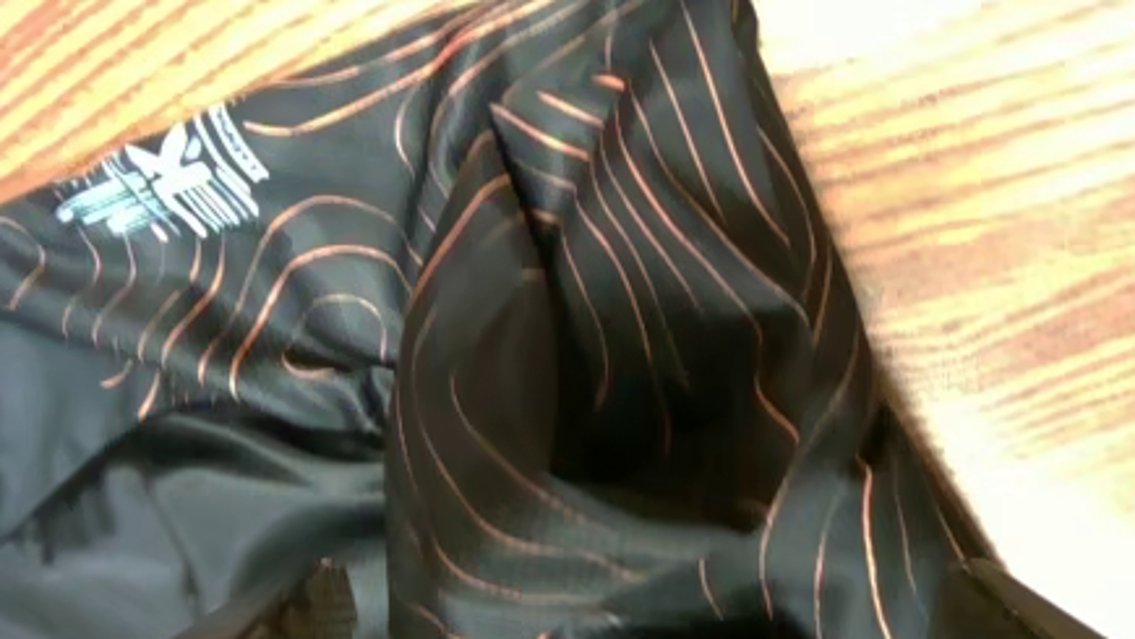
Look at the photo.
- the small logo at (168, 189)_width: 1 inch.
